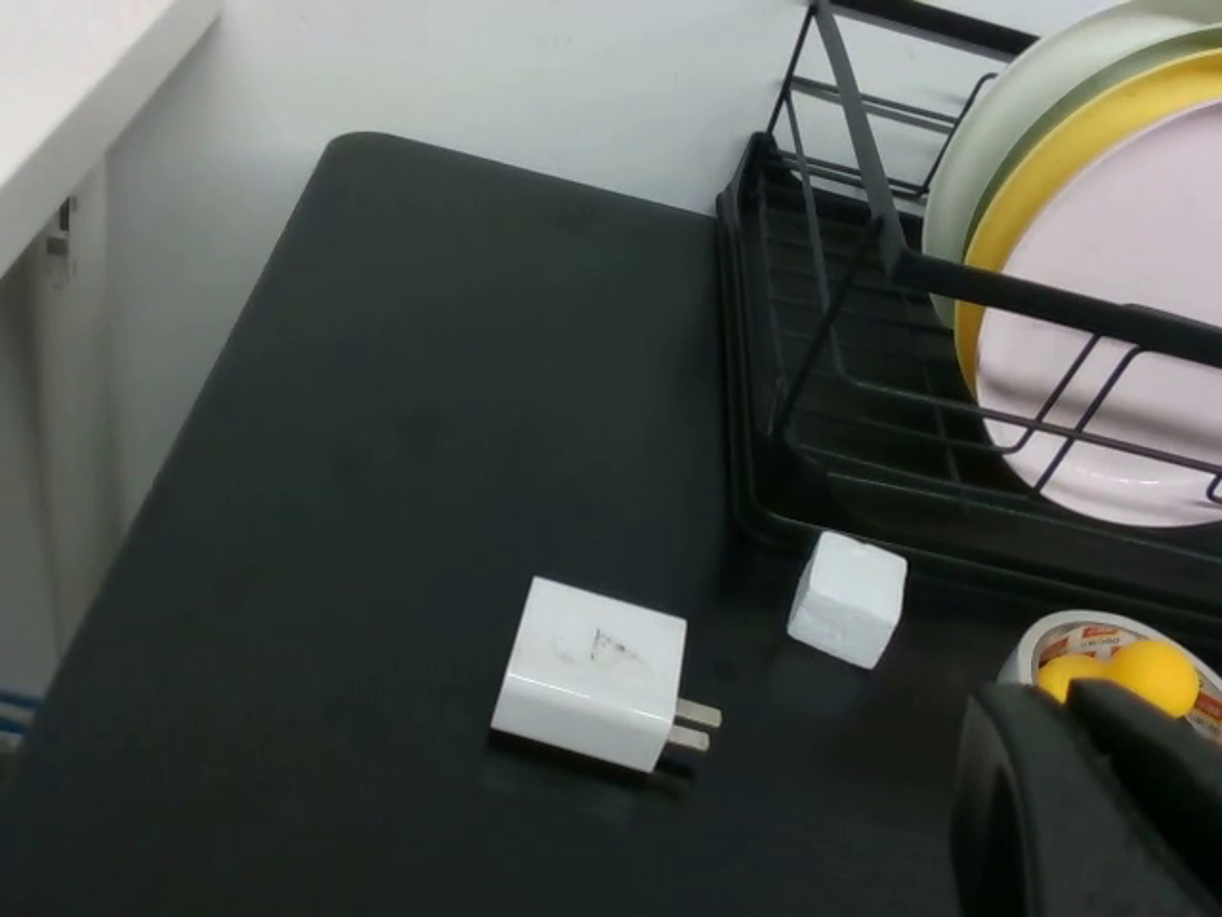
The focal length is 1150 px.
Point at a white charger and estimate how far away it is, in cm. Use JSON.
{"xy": [596, 663], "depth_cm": 35.3}
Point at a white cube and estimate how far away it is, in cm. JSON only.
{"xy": [850, 591], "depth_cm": 41.7}
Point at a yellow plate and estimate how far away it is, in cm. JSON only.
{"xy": [1186, 85], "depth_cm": 43.1}
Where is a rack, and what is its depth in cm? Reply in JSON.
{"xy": [860, 438], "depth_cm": 52.2}
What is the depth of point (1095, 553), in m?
0.48
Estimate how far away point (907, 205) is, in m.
0.73
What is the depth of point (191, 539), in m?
0.39
